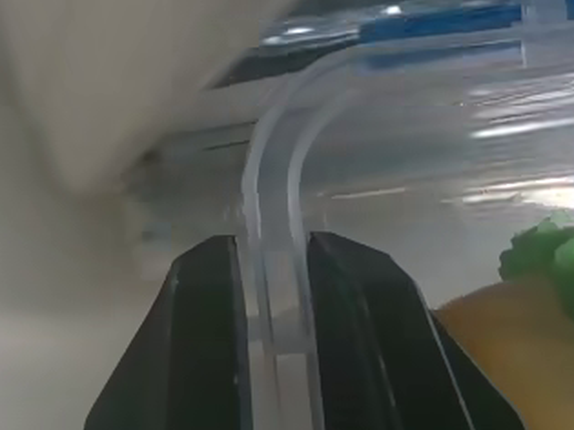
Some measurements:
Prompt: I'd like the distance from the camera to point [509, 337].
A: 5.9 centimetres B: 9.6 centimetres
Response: B: 9.6 centimetres

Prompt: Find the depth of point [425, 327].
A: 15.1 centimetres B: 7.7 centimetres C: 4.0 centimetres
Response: B: 7.7 centimetres

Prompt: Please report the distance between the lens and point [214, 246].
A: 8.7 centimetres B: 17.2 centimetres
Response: A: 8.7 centimetres

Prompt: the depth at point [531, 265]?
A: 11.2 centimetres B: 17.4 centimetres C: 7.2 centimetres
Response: A: 11.2 centimetres

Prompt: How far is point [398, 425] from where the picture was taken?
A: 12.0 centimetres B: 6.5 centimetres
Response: B: 6.5 centimetres

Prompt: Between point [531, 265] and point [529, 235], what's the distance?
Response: 0.7 centimetres

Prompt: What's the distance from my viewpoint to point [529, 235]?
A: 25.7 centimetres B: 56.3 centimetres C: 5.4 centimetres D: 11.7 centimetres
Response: D: 11.7 centimetres

